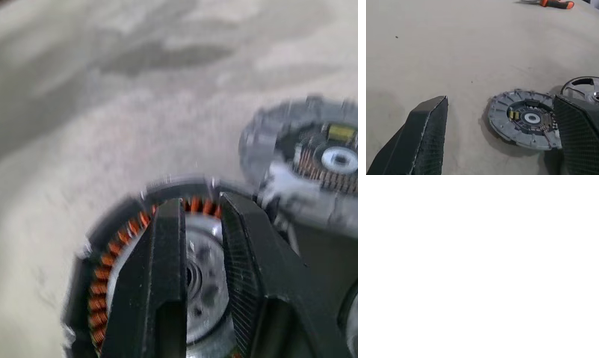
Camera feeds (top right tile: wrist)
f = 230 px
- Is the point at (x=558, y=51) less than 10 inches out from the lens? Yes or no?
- No
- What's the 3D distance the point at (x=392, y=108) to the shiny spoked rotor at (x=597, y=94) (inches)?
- Approximately 8 inches
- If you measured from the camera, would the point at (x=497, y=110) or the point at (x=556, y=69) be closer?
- The point at (x=497, y=110)
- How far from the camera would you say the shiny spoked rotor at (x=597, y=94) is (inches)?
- Approximately 10 inches
